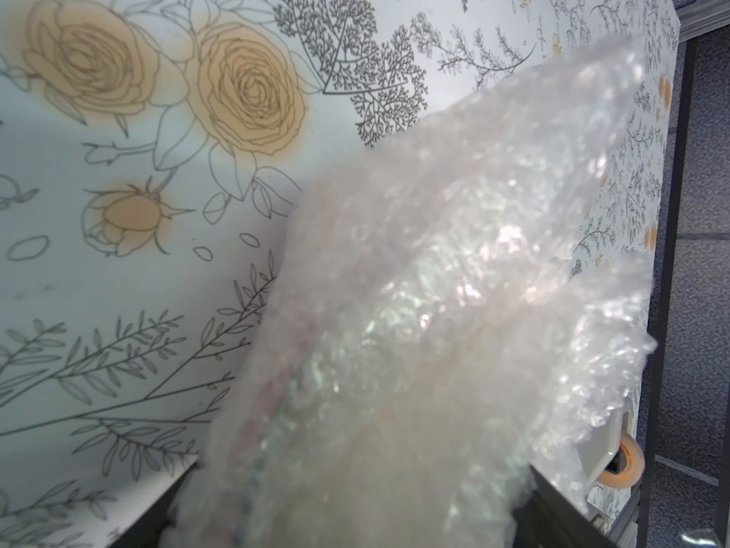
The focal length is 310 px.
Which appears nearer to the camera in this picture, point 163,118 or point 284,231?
point 163,118

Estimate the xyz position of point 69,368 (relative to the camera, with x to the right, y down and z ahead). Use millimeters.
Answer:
(-79, 24, 80)

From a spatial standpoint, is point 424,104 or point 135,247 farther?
point 424,104

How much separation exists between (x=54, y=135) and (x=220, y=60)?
0.050 m

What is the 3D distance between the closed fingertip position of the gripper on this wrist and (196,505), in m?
0.044

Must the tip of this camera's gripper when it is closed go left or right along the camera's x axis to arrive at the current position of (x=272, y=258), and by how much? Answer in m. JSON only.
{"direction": "left", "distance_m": 0.031}

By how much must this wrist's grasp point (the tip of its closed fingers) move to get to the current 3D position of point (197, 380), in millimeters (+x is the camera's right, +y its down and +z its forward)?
(-52, -17, 4)

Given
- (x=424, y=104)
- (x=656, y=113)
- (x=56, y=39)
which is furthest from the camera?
(x=656, y=113)

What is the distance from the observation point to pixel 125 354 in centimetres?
8.7

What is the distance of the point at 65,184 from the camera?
7.7 centimetres

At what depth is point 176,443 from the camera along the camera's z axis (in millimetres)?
97

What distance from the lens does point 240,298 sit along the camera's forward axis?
0.106m

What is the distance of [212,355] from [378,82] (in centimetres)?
12.5

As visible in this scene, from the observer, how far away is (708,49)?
51.0 centimetres

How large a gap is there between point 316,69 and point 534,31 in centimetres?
19.2

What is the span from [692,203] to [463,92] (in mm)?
592

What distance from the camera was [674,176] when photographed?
1.763 ft

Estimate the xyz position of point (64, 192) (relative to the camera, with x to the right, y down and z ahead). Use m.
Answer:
(-0.078, -0.020, 0.077)

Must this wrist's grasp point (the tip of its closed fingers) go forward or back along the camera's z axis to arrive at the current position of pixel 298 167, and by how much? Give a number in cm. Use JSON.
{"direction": "forward", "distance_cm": 2.1}

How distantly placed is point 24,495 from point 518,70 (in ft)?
0.966

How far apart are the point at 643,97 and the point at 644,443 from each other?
531 millimetres

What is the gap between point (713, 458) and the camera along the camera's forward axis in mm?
495

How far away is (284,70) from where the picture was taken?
0.110 meters

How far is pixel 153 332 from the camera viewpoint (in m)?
0.091

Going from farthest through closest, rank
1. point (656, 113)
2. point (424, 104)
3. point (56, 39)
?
point (656, 113) → point (424, 104) → point (56, 39)

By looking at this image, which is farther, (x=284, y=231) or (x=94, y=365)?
(x=284, y=231)

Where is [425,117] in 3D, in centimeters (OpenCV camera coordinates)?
(3.0, -7.4, 15.5)
